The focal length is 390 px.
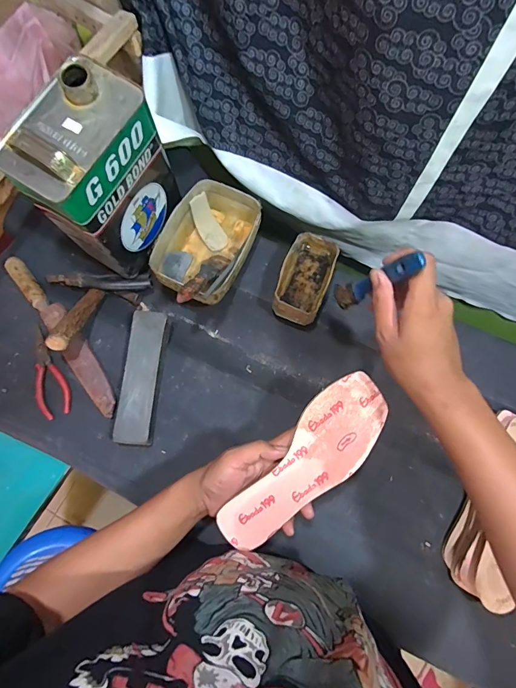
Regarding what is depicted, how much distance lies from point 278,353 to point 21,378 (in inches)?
15.77

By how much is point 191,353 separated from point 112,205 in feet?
0.810

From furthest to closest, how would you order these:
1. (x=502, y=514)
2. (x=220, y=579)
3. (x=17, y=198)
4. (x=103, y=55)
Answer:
(x=17, y=198), (x=103, y=55), (x=220, y=579), (x=502, y=514)

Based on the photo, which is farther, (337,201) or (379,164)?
(337,201)

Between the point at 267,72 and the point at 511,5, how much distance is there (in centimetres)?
32.9

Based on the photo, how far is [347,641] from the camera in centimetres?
30.9

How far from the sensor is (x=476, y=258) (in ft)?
2.467

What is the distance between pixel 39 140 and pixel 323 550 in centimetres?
60.7

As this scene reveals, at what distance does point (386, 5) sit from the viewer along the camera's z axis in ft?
1.339

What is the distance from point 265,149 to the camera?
28.66 inches

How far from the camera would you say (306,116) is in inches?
24.46

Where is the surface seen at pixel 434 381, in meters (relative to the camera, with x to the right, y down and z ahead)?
(0.163, 0.034, 0.359)

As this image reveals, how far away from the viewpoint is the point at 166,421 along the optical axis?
0.592m

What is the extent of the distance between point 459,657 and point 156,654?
0.451 metres

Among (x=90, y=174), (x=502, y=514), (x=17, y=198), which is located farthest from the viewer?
(x=17, y=198)

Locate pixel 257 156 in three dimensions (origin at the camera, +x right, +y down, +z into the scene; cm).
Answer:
(-0.1, -35.8, 74.4)

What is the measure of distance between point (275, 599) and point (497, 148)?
623mm

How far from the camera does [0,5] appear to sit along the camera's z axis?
1.864 ft

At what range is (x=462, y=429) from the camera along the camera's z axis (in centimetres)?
34.4

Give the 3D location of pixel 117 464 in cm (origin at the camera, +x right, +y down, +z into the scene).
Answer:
(-20.8, 17.8, 57.5)

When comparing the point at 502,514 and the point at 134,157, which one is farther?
the point at 134,157

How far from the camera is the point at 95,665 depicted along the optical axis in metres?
0.239

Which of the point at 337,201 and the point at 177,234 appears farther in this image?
the point at 337,201
